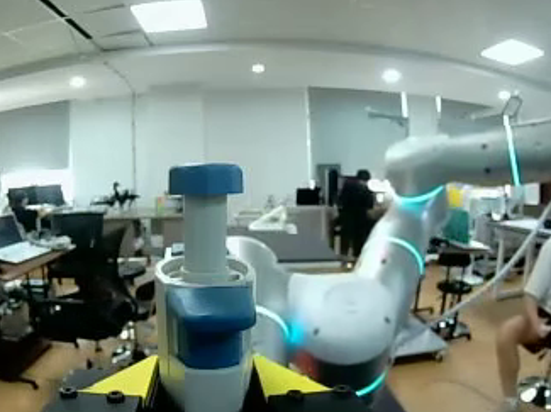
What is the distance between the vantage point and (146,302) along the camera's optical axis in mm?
1979

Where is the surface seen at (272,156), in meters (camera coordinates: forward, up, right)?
(5.273, 0.719, -0.039)

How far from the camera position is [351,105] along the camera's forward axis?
5476mm

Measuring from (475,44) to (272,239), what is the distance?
10.495 feet

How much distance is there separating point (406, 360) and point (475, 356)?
557 millimetres

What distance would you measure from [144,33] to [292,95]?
2.624m

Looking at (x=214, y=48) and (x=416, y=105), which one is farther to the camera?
(x=416, y=105)

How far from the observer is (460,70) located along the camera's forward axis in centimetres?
393.4

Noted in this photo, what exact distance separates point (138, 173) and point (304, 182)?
8.096ft

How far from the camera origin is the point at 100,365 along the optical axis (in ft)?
6.183

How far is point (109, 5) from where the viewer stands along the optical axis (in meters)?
2.391

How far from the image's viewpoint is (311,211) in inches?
188.04

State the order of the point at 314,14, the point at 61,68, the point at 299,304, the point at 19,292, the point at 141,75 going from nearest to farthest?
1. the point at 299,304
2. the point at 19,292
3. the point at 314,14
4. the point at 61,68
5. the point at 141,75

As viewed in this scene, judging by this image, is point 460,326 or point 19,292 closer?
point 19,292

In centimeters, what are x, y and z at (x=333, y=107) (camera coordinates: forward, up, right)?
(543.1, 151.5, 93.2)

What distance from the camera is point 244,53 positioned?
3.729 meters

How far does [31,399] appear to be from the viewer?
1413 millimetres

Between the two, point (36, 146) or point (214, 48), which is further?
point (36, 146)

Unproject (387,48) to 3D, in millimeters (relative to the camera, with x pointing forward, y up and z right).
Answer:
(3759, 1799, 1360)

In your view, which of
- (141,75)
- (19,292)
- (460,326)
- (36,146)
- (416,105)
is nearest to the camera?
(19,292)

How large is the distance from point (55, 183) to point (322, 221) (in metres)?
4.055

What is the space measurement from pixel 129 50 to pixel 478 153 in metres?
3.794

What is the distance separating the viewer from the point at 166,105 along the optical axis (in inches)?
194.60
